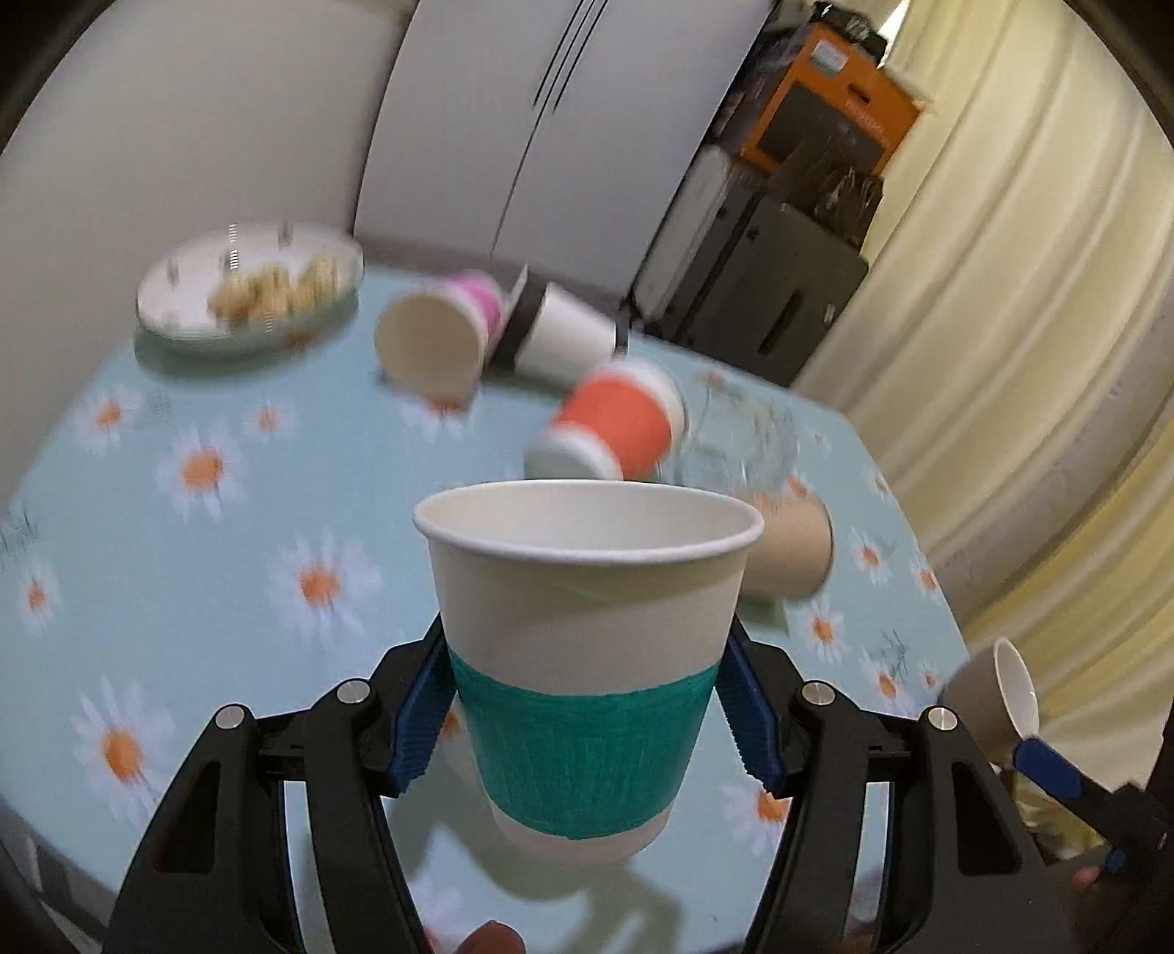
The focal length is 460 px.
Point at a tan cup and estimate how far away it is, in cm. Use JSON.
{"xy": [789, 564], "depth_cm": 23.1}
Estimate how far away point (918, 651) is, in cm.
29.9
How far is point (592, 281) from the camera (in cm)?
147.2
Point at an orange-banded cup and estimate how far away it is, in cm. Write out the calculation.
Position in the image: (621, 419)
Edge pixels: (568, 399), (651, 473)
Apparent size = sqrt((651 - 568)^2 + (473 - 399)^2) = 111 px
Physical size ≈ 6.3 cm
Distance = focal length * physical size / apparent size = 460 * 6.3 / 111 = 26.1 cm
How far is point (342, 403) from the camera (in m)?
0.251
